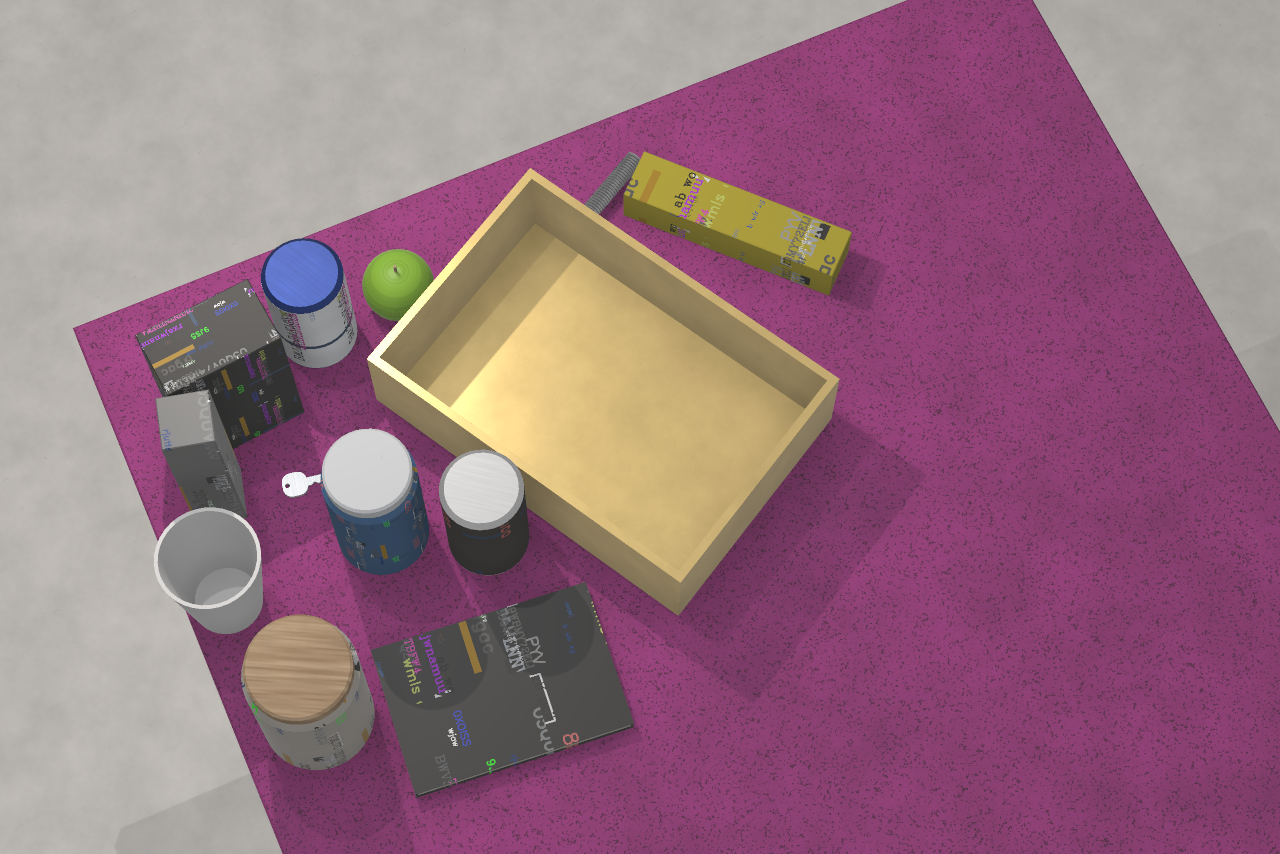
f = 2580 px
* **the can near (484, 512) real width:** 0.06 m.
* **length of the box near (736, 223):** 0.19 m.
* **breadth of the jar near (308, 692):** 0.09 m.
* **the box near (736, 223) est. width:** 0.05 m.
